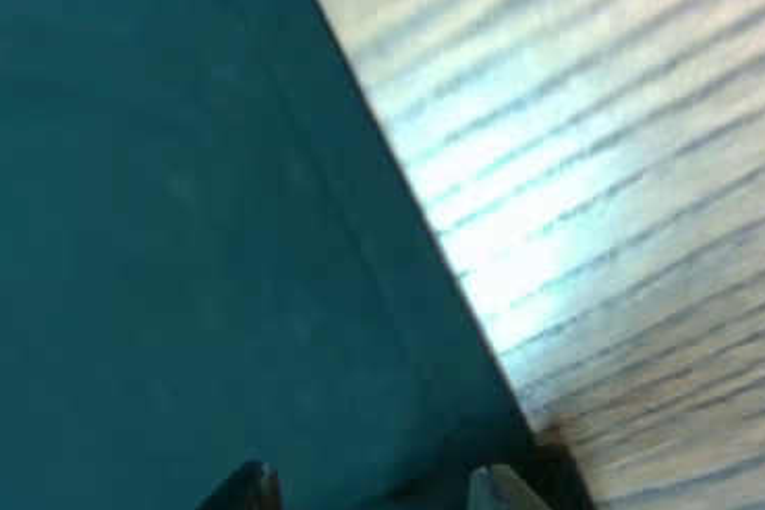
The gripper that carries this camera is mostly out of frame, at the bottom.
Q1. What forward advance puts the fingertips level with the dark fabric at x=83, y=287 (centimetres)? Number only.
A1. 9.4

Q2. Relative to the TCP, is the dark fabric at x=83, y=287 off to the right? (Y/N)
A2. N.

